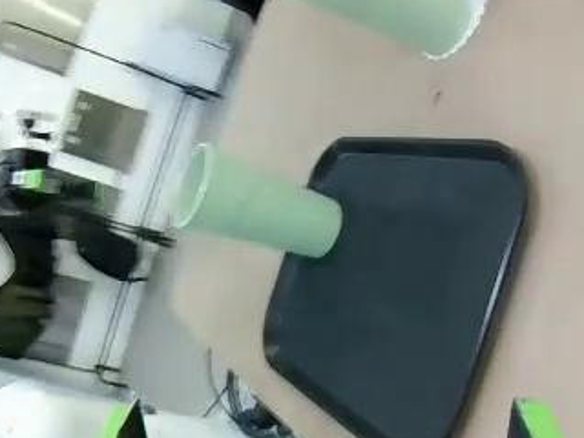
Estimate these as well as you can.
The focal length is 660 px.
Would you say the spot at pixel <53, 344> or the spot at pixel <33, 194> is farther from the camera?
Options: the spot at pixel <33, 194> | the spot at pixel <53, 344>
the spot at pixel <53, 344>
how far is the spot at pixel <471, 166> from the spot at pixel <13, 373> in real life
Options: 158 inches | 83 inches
158 inches
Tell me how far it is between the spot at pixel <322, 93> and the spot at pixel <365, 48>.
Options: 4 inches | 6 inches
4 inches
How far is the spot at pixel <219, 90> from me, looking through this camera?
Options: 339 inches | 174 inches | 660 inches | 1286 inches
174 inches
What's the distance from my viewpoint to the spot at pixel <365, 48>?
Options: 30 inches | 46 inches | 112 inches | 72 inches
30 inches
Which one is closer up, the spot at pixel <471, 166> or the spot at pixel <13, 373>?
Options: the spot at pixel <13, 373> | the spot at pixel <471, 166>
the spot at pixel <471, 166>
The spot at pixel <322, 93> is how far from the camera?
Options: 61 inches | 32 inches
32 inches
